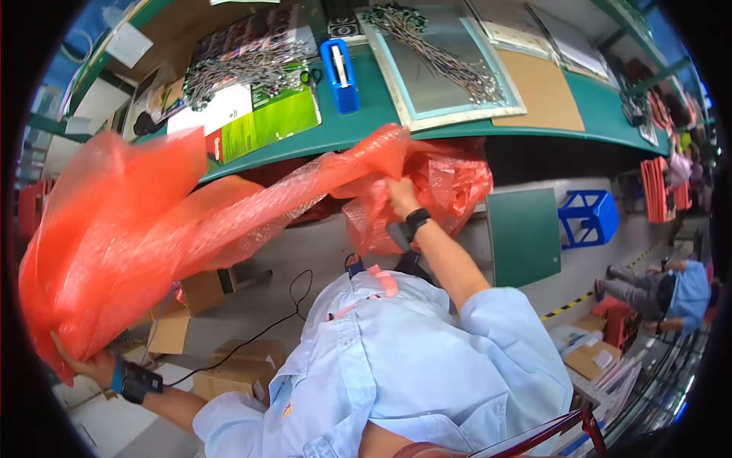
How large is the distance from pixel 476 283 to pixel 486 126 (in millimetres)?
462

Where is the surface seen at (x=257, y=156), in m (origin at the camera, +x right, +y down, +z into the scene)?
(-0.320, -0.191, 0.574)

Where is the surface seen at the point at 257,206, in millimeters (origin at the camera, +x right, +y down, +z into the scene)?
(-165, -28, 306)

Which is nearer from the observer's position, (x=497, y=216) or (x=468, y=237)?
(x=497, y=216)

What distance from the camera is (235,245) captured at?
40.3 centimetres

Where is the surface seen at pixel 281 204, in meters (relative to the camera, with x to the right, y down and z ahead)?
(-0.140, -0.033, 0.340)

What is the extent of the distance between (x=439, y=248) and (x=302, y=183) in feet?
0.858

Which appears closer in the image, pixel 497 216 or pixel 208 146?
pixel 208 146

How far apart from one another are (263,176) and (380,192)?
522 millimetres

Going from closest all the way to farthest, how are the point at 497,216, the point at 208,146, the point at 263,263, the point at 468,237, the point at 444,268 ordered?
the point at 444,268
the point at 208,146
the point at 497,216
the point at 263,263
the point at 468,237

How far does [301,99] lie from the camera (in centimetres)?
56.9

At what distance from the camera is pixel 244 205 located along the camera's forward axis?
288mm

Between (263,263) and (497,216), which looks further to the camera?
(263,263)

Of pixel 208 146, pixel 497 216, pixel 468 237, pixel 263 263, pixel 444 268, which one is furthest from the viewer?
pixel 468 237

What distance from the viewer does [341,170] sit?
17.07 inches

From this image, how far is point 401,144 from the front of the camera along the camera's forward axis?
46.9cm

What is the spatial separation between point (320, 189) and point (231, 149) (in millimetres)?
391

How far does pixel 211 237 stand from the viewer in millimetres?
250

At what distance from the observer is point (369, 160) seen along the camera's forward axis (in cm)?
47.3

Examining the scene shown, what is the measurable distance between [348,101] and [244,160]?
0.330 meters

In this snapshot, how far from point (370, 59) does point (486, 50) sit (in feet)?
1.310

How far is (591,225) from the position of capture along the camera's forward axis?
1210 mm

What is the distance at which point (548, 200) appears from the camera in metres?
0.838
